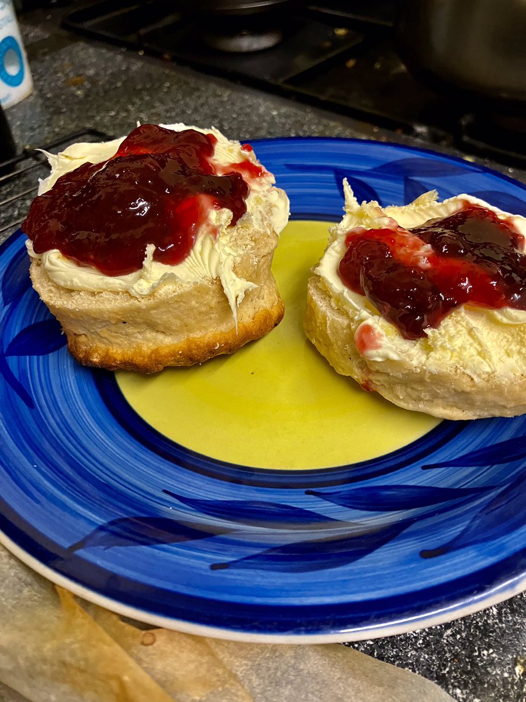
Quick one: depth of the white cream layer @ [207, 243]? Measure in millimeters.
227
Is the split scone @ [156, 246] less than 100 mm from the camera?
no
ok so point [334, 281] and point [307, 542], which one is further away from the camera in this shot
point [334, 281]
Is the scone half @ [172, 292] at less than 130 mm from the camera?
no
